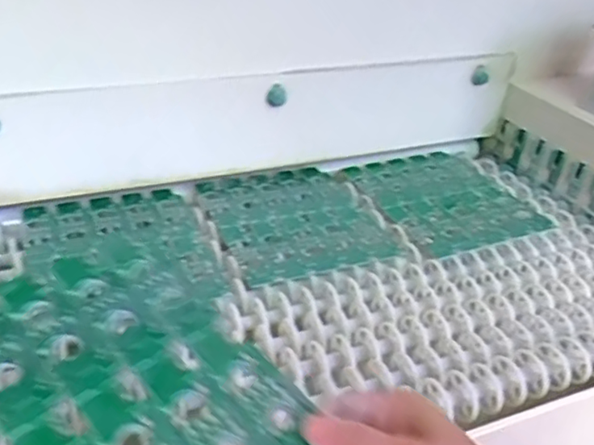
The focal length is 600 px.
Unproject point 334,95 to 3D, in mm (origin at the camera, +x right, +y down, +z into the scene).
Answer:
(65, -221, 1043)

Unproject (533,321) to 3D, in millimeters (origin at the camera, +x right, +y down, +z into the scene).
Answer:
(221, 92, 561)

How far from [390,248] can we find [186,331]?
327 millimetres

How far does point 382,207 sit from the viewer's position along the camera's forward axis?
0.71m

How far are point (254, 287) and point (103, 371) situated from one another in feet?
0.84

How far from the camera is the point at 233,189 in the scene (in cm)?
73.0

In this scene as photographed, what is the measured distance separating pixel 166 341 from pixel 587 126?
0.62 metres

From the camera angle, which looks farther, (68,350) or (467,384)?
(467,384)

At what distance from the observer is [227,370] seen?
0.34m

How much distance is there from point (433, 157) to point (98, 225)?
464mm

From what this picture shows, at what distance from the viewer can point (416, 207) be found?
28.23 inches

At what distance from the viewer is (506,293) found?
0.60 m

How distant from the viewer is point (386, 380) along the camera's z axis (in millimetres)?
486

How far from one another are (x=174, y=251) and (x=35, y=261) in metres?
0.13

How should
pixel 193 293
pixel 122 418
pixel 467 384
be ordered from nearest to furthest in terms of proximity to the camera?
pixel 122 418
pixel 193 293
pixel 467 384

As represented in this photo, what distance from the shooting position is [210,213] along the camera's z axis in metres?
0.68

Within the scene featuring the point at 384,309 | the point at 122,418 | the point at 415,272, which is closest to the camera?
the point at 122,418

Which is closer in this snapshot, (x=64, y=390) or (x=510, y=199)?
(x=64, y=390)

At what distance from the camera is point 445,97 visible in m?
0.85

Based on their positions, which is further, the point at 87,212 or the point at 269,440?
the point at 87,212

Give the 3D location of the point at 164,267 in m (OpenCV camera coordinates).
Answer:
(-0.089, 0.030, 0.401)

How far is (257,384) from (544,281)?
0.39m

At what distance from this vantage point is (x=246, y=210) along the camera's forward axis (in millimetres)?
686
